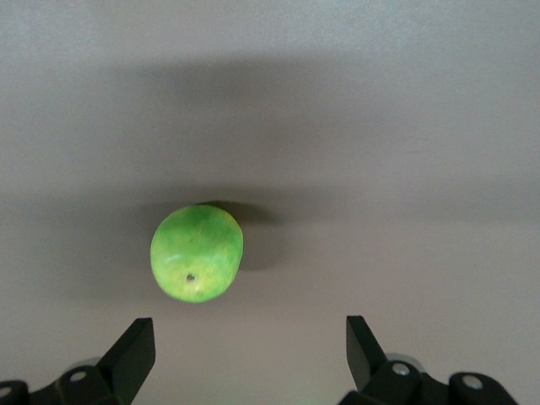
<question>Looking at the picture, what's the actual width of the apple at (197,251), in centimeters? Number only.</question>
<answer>7.6</answer>
